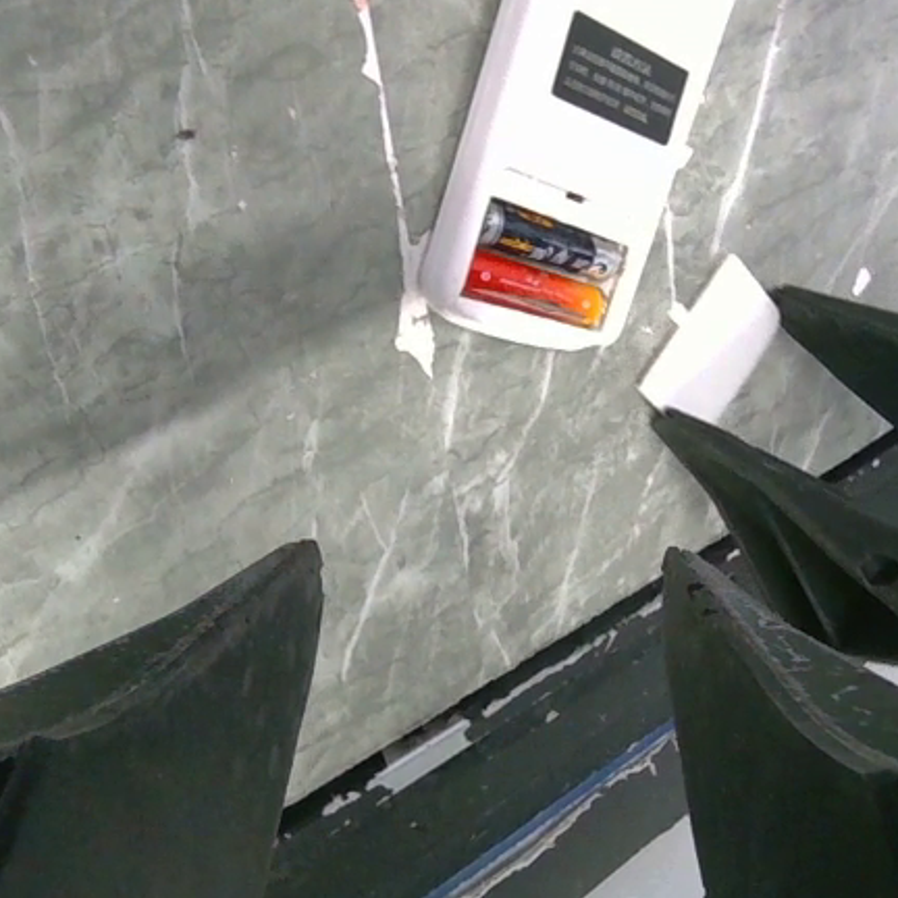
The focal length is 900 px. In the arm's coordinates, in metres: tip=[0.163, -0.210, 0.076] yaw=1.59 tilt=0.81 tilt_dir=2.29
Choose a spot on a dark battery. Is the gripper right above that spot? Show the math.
Dark battery: pixel (518, 233)
Where the gripper would land: (305, 442)
Offset right in the image ≈ 0.046 m
Offset up in the image ≈ 0.043 m
Image right, in the arm's axes = (cos(yaw), sin(yaw)) = (cos(1.59), sin(1.59)) = (-0.019, 1.000)
Image up, in the arm's axes = (-sin(yaw), cos(yaw)) = (-1.000, -0.019)
Move = offset right × image right + offset up × image up = 0.046 × (-0.019, 1.000) + 0.043 × (-1.000, -0.019) = (-0.044, 0.045) m
Goal = tip + move = (0.163, -0.210) + (-0.044, 0.045) = (0.119, -0.165) m
Length of the move = √((-0.044)² + 0.045²) = 0.063 m
Lined up (within 0.02 m)? 0.063 ≥ 0.02, so no
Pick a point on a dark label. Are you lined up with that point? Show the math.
Dark label: pixel (616, 80)
Where the gripper would land: (305, 442)
Offset right in the image ≈ 0.066 m
Offset up in the image ≈ 0.075 m
Image right, in the arm's axes = (cos(yaw), sin(yaw)) = (cos(1.59), sin(1.59)) = (-0.019, 1.000)
Image up, in the arm's axes = (-sin(yaw), cos(yaw)) = (-1.000, -0.019)
Move = offset right × image right + offset up × image up = 0.066 × (-0.019, 1.000) + 0.075 × (-1.000, -0.019) = (-0.076, 0.065) m
Goal = tip + move = (0.163, -0.210) + (-0.076, 0.065) = (0.087, -0.145) m
Length of the move = √((-0.076)² + 0.065²) = 0.100 m
Lined up (within 0.02 m)? 0.100 ≥ 0.02, so no
